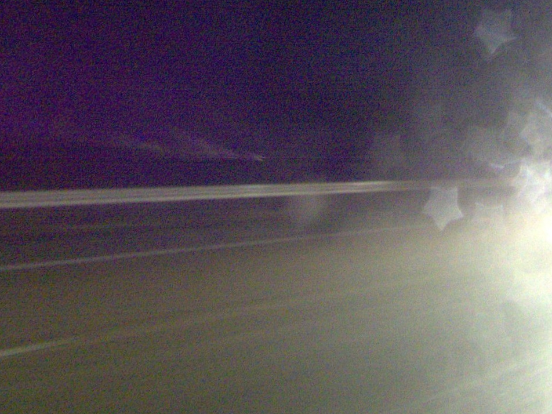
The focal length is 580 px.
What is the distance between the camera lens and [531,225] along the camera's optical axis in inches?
461

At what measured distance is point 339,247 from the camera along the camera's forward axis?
973 centimetres

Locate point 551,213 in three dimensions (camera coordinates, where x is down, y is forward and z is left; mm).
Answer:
(217, 14102, -7149)

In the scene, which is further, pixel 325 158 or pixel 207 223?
pixel 325 158

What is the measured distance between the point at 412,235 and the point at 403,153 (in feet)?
65.7

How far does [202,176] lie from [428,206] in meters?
7.82

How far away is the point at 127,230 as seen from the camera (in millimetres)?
12520

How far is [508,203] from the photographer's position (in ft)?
56.2

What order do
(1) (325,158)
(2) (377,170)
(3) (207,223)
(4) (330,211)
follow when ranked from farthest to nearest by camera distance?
(1) (325,158) → (2) (377,170) → (4) (330,211) → (3) (207,223)

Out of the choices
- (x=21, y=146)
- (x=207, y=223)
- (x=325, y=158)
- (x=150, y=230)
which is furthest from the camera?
(x=21, y=146)

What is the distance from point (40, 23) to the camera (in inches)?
733

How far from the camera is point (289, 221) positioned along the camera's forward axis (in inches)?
587

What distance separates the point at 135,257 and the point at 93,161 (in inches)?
1113

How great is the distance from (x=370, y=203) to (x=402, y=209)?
1073 mm

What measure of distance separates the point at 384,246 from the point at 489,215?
540 cm

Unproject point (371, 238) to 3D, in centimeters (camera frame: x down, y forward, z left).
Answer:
(57, 1045, -175)

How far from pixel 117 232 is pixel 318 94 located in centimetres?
1690

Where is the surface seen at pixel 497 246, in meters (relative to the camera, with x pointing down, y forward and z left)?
(0.65, 9.22, -3.68)

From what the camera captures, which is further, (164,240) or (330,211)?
(330,211)

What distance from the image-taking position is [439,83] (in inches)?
86.1

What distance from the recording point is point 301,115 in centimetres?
2645

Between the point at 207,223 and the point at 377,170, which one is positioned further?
the point at 377,170

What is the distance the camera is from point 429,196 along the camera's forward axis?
67.5 ft
